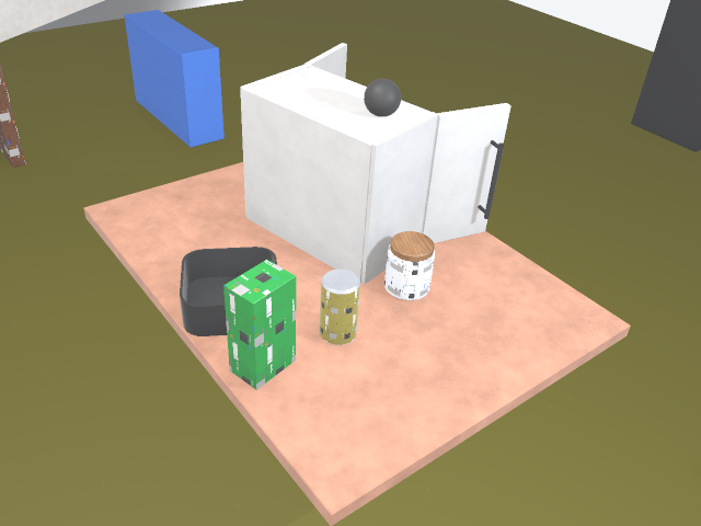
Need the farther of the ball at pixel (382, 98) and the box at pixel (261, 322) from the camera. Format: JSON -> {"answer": "ball"}
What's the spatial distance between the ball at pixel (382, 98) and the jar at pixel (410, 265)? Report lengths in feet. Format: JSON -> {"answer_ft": 1.0}
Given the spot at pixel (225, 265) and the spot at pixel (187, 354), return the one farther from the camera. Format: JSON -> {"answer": "spot at pixel (187, 354)"}
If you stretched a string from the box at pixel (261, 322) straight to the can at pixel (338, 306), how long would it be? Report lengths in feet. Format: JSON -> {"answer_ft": 0.5}
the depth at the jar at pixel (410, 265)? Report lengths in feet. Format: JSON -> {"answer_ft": 4.1}
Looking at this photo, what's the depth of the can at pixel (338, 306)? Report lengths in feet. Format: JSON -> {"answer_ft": 3.7}
